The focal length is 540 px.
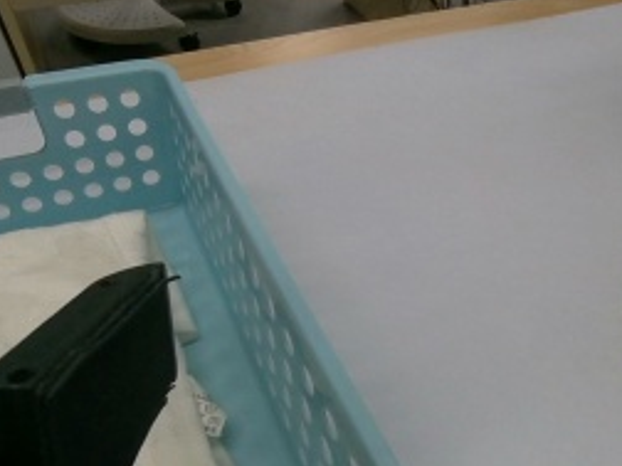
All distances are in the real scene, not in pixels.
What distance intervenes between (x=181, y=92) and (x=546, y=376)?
0.683 feet

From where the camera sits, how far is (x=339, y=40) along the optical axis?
52.6 cm

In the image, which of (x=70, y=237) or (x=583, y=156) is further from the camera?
(x=583, y=156)

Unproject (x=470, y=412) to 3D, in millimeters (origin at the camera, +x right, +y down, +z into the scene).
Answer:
(67, 75, 217)

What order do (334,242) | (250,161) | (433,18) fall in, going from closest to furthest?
(334,242) → (250,161) → (433,18)

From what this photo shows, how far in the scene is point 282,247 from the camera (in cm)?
29.0

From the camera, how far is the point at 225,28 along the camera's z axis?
6.244 feet

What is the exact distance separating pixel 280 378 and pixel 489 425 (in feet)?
0.304

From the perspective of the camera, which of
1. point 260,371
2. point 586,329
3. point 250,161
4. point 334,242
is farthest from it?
point 250,161

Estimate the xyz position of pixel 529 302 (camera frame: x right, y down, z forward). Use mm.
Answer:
(110, 35, 261)

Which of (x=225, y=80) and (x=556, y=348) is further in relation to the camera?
(x=225, y=80)

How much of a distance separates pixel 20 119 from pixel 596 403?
39.1 centimetres

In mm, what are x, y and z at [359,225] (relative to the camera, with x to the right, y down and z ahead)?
(28, -4, 303)

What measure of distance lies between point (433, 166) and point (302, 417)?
0.216 m

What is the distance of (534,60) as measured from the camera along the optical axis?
457 millimetres

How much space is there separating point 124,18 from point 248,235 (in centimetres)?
175.3

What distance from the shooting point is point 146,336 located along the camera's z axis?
0.083 meters

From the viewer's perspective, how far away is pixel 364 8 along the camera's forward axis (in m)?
1.961

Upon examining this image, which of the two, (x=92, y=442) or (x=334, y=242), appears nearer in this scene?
(x=92, y=442)

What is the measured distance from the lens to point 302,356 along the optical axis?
0.157 metres

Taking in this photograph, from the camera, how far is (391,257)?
28.4cm

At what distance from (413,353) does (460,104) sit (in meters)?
0.232

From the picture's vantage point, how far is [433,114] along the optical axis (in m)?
0.391
